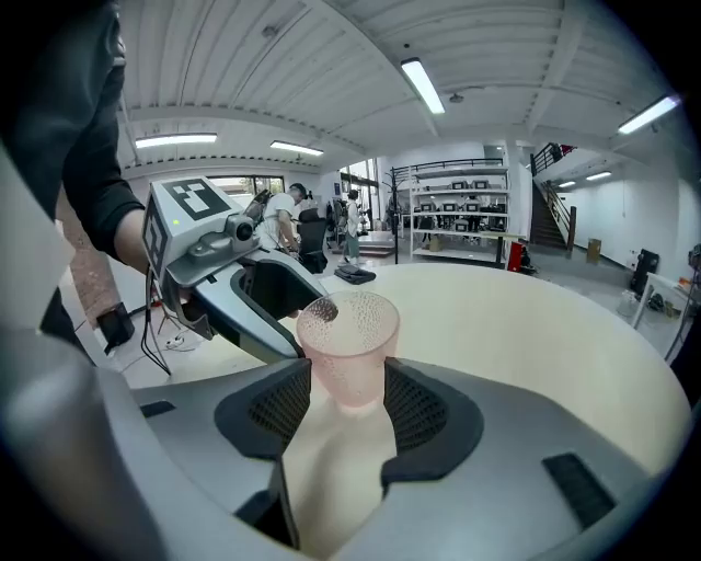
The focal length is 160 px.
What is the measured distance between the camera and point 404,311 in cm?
38.2

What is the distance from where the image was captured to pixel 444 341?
10.76 inches

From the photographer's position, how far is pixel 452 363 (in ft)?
0.737

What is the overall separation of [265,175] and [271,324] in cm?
548.8

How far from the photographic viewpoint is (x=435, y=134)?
2599mm

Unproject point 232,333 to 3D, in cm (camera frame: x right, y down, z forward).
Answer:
(-9.0, 4.4, 11.1)

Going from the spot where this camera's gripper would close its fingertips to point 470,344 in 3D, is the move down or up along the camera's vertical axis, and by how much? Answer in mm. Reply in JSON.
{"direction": "down", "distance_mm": 71}

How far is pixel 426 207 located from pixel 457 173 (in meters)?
0.968

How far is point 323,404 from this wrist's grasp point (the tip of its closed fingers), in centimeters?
14.5

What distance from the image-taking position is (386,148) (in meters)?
3.575

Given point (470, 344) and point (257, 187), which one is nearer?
point (470, 344)

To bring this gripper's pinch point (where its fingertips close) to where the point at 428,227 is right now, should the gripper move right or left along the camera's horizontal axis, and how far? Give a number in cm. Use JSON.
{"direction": "right", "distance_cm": 183.8}

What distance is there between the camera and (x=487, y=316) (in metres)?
0.311

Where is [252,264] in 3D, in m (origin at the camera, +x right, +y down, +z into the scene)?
(-0.102, -0.013, 0.161)

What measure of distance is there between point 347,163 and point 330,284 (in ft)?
16.540

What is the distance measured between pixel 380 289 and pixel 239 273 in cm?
42.1

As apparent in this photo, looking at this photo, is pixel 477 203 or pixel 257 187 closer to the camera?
pixel 477 203

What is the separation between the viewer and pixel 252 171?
3.696 metres

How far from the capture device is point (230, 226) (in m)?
0.136

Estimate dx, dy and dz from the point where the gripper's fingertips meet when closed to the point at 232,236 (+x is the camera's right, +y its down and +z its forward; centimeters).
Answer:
(-10.5, -9.3, 3.3)

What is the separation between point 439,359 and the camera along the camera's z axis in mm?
237

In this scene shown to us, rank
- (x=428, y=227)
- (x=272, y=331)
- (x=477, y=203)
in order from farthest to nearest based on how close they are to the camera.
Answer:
(x=428, y=227), (x=477, y=203), (x=272, y=331)

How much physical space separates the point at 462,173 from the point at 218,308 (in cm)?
400.8

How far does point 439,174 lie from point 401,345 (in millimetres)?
3859

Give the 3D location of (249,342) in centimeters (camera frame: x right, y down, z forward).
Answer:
(-7.5, 4.9, 11.0)

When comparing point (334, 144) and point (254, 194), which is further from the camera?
point (254, 194)

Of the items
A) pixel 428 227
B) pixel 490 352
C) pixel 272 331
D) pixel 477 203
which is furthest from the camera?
pixel 428 227
